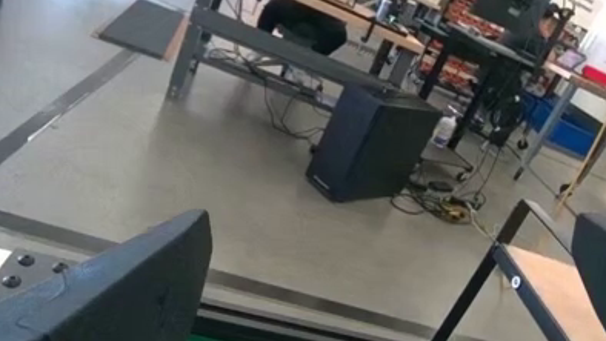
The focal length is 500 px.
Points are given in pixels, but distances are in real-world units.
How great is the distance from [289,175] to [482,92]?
5.039 ft

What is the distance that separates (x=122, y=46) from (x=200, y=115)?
2.932ft

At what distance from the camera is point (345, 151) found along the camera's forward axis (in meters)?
2.466

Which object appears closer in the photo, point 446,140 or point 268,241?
point 268,241

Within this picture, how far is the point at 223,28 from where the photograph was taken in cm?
247.2

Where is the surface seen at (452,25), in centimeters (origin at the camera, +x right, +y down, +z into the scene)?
(92.5, -89.6, 296.0)

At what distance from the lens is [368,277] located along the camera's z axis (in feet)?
6.962

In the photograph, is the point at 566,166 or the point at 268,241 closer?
the point at 268,241

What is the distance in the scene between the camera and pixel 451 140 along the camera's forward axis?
3.481 metres

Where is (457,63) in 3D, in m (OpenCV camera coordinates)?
(1.108, -0.765, 3.451)

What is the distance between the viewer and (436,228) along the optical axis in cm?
277.6

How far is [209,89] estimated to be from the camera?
3312 mm

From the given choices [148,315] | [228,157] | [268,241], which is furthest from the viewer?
[228,157]

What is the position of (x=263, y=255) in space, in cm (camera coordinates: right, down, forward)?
(-14.9, 33.3, 199.5)

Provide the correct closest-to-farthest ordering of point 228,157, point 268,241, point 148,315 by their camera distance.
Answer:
point 148,315
point 268,241
point 228,157

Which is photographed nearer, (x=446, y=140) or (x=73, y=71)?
(x=73, y=71)

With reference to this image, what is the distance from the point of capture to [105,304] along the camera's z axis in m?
0.071

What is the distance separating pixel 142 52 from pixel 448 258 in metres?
2.336

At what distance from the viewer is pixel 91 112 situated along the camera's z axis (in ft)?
8.148

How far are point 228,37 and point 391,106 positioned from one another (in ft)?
2.879

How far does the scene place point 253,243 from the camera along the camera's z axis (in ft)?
6.700

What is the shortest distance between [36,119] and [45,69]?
56.8cm

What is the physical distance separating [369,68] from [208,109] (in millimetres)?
997
